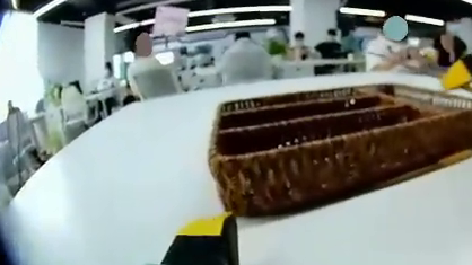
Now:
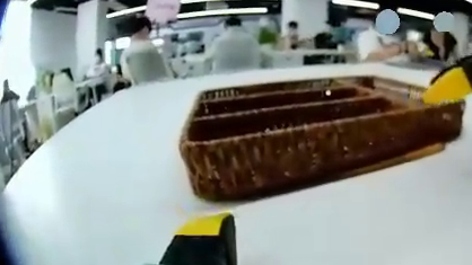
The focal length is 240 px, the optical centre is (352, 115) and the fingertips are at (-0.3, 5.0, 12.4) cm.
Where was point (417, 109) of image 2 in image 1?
[448, 116]
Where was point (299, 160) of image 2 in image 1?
[337, 172]
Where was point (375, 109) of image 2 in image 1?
[402, 118]
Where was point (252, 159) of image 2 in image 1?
[289, 172]
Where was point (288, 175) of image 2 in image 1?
[325, 188]
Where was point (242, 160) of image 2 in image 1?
[278, 174]
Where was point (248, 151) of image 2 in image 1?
[286, 164]
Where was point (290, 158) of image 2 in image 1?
[328, 170]
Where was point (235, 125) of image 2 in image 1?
[263, 137]
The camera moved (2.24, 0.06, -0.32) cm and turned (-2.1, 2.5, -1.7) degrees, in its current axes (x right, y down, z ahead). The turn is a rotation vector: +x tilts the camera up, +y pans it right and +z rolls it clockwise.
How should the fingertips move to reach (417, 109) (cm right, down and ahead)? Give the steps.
Match in image 1: (448, 116)
Lens distortion: too large to triangulate
Depth ≈ 25.9 cm
Right of the camera ≈ 7.2 cm
Down from the camera ≈ -0.6 cm
From the fingertips = (right, down, depth) - fingertips = (7.2, -0.6, 25.9) - (-0.3, 5.0, 12.4) = (7.5, -5.6, 13.5) cm
Between the fingers? no
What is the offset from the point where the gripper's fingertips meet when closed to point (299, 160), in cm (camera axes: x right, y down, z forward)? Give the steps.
Match in image 1: (337, 172)
Lens distortion: small
With the camera's turn undone = (337, 172) rotated by (2.1, -2.5, 1.7) degrees = (325, 162)
Parallax in x = 325 - 299 = 26 px
Pixels from centre = 325 - 352 = -27 px
Depth = (focal length * move right - pixels from centre * move ahead) / parallax = (240 * 2.24 - (-27) * (-0.32)) / 26 = (537.6 - 8.64) / 26 = 528.96 / 26 = 20.3 cm
Right of the camera ≈ -4.6 cm
Down from the camera ≈ 4.0 cm
From the fingertips = (right, down, depth) - fingertips = (-4.6, 4.0, 20.3) - (-0.3, 5.0, 12.4) = (-4.3, -1.0, 7.9) cm
Between the fingers? no
